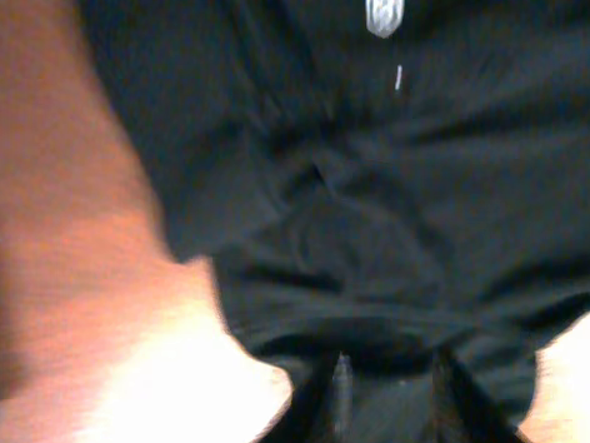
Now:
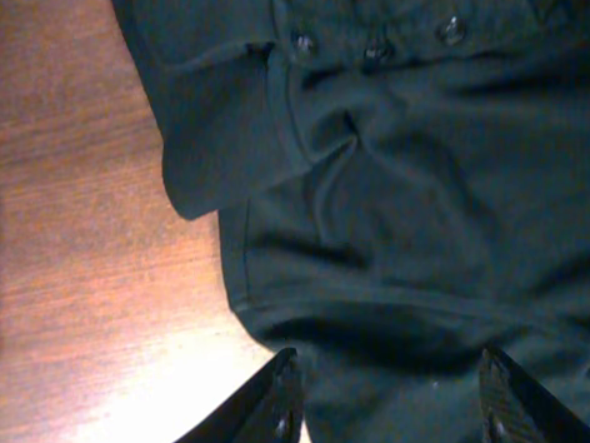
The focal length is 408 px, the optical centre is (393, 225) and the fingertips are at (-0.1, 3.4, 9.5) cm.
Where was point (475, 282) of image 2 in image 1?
[432, 295]
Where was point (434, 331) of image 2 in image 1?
[401, 337]
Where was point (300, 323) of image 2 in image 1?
[288, 339]
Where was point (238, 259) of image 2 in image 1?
[231, 292]
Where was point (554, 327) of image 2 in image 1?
[498, 328]
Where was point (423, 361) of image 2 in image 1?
[392, 363]
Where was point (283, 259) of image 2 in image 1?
[269, 289]
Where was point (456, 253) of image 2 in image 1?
[415, 272]
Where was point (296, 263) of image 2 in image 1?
[281, 291]
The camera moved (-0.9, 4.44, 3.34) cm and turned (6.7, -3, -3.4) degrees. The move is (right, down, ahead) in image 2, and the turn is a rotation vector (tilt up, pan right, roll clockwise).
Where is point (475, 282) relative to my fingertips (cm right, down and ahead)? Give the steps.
Match in image 1: (432, 295)
Lens distortion: small
Corrected for the turn = (432, 295) rotated by (-6.7, 3, 3.4) degrees = (449, 349)
Parallax in y = 349 - 282 = 67 px
Pixels from centre = 349 - 225 = 124 px
Depth = (focal length * move down - pixels from centre * move ahead) / parallax = (408 * 4.44 - 124 * 3.34) / 67 = (1811.52 - 414.16) / 67 = 1397.36 / 67 = 20.9 cm
Right of the camera = (x - centre x) * depth / focal length = (475 - 393) * 20.9 / 408 = 4.2 cm
Down from the camera = (y - centre y) * depth / focal length = (282 - 225) * 20.9 / 408 = 2.9 cm
From the fingertips = (right, down, depth) - fingertips = (4.2, 2.9, 20.9) - (-0.1, 3.4, 9.5) = (4.3, -0.5, 11.4) cm
Between the fingers? no
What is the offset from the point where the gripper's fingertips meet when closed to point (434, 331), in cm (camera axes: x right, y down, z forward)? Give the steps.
Match in image 1: (401, 337)
Lens distortion: small
Corrected for the turn = (401, 337) rotated by (-6.7, 3, 3.4) degrees = (415, 391)
Parallax in y = 391 - 331 = 60 px
Pixels from centre = 391 - 225 = 166 px
Depth = (focal length * move down - pixels from centre * move ahead) / parallax = (408 * 4.44 - 166 * 3.34) / 60 = (1811.52 - 554.44) / 60 = 1257.08 / 60 = 21.0 cm
Right of the camera = (x - centre x) * depth / focal length = (434 - 393) * 21.0 / 408 = 2.1 cm
Down from the camera = (y - centre y) * depth / focal length = (331 - 225) * 21.0 / 408 = 5.5 cm
From the fingertips = (right, down, depth) - fingertips = (2.1, 5.5, 21.0) - (-0.1, 3.4, 9.5) = (2.2, 2.1, 11.5) cm
Between the fingers? no
